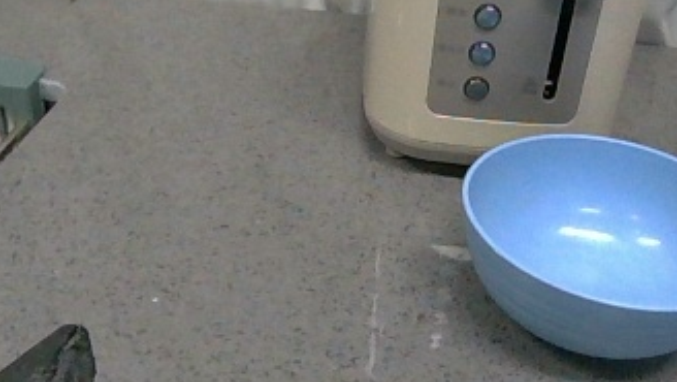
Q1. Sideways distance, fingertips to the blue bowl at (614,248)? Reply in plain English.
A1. With respect to the gripper tips, the lateral displacement of the blue bowl at (614,248) is 12.8 centimetres to the right.

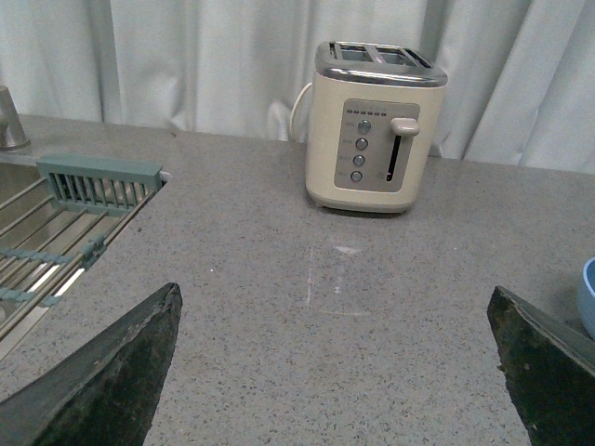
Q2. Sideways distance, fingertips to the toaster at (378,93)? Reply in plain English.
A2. With respect to the gripper tips, the lateral displacement of the toaster at (378,93) is 7.9 centimetres to the right.

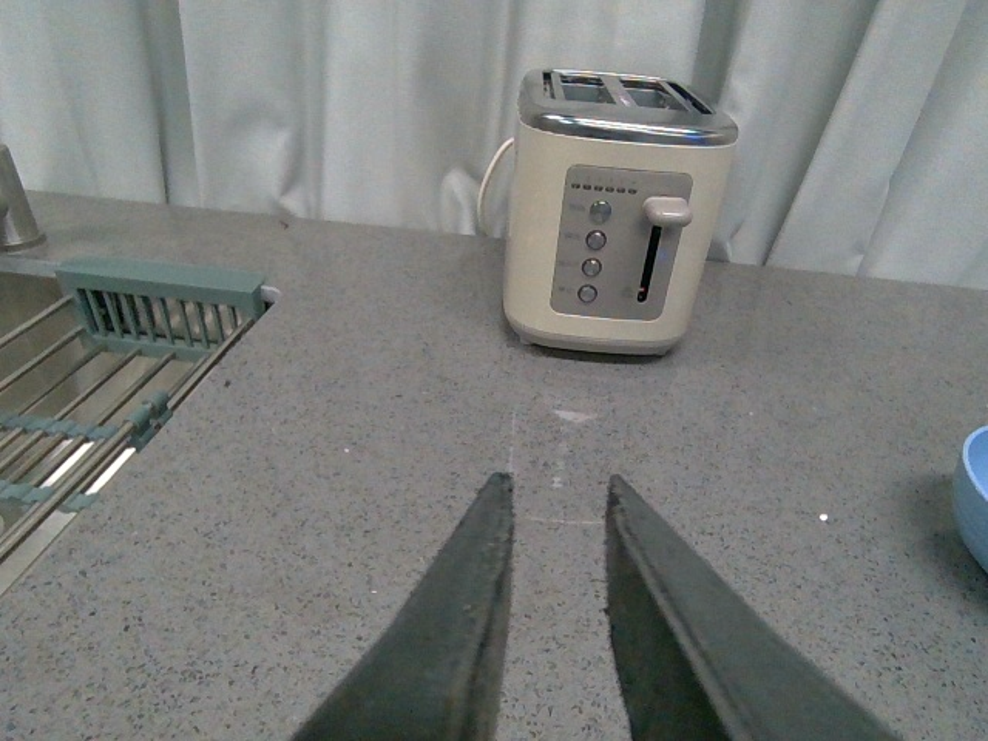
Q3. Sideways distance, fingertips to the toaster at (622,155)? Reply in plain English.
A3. With respect to the gripper tips, the lateral displacement of the toaster at (622,155) is 7.5 centimetres to the right.

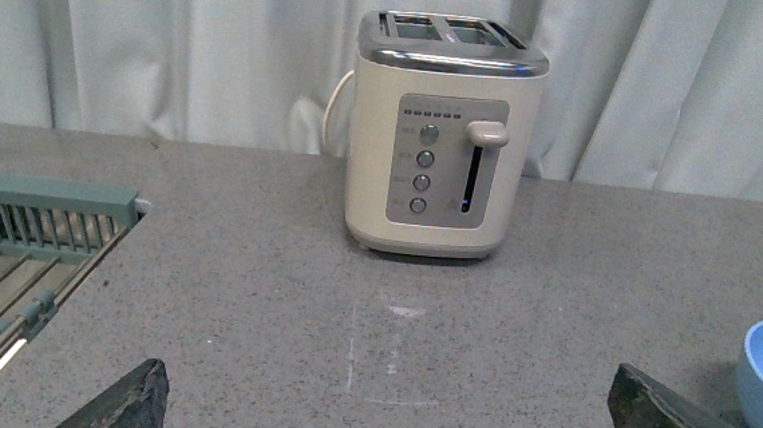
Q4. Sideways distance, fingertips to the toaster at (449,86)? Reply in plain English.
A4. With respect to the gripper tips, the lateral displacement of the toaster at (449,86) is 7.7 centimetres to the right.

